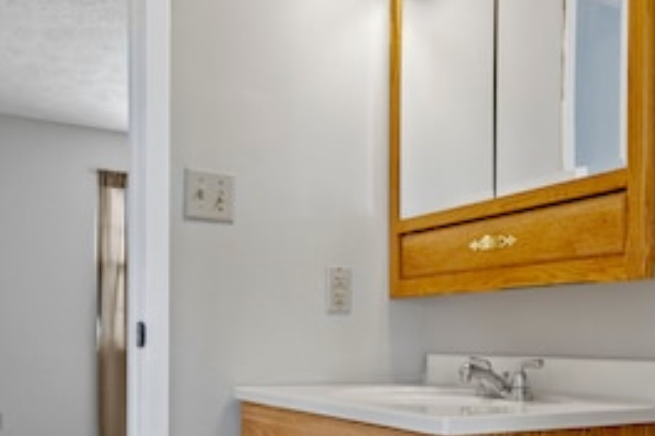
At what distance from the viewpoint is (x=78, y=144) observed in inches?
219

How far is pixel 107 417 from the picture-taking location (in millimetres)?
5179

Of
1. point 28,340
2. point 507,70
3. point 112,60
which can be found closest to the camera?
point 507,70

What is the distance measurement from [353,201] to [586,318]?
0.67 m

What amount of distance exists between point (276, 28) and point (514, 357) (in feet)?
3.15

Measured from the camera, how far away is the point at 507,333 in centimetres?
172

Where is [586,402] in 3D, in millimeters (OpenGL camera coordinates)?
(505, -359, -1392)

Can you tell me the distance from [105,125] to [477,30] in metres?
4.21

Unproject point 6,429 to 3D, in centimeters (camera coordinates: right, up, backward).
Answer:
(-210, -141, -502)

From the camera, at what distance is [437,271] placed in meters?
1.78

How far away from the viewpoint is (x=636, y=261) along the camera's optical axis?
127 centimetres

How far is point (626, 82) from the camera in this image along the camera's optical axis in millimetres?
1329

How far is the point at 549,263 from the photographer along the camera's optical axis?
4.80ft

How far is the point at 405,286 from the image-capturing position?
1.88 m

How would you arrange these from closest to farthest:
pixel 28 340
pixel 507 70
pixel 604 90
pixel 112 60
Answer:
pixel 604 90
pixel 507 70
pixel 112 60
pixel 28 340

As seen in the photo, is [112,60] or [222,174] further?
[112,60]

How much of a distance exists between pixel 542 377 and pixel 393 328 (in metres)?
0.47

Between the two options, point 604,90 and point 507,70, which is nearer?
point 604,90

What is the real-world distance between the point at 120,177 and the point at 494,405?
459cm

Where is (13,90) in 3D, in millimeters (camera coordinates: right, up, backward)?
(-1873, 737, -4902)

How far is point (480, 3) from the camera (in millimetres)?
1813

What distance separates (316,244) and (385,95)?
44cm
